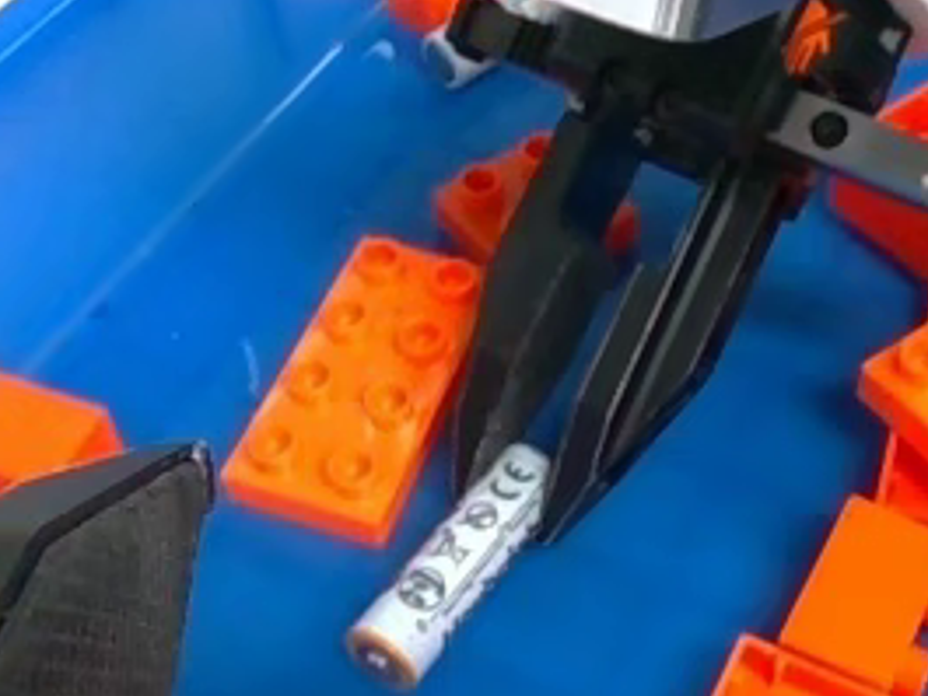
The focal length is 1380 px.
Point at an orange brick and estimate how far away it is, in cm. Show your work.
Position in the image: (327, 459)
Edge pixels: (291, 354), (435, 419)
Size in the image = √((435 - 291)² + (419 - 354)²) = 158 px
Actual size ≈ 2.9 cm
Distance from the camera = focal length · actual size / size in the image = 1380 · 2.9 / 158 = 25.3 cm
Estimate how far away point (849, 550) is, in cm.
21.5
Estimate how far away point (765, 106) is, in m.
0.21
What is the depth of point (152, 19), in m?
0.26
